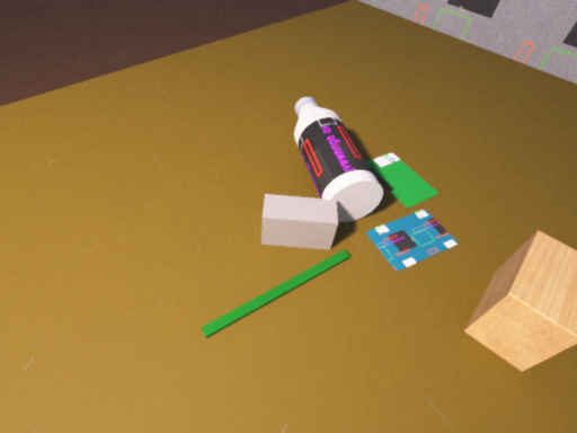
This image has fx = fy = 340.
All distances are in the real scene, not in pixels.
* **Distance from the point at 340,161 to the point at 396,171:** 12.2 cm
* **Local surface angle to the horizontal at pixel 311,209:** 0 degrees
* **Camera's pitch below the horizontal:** 49 degrees
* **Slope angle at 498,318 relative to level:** 90 degrees
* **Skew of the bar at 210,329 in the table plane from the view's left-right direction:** 34 degrees
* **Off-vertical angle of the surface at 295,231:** 0 degrees
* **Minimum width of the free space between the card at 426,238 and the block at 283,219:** 4.0 cm
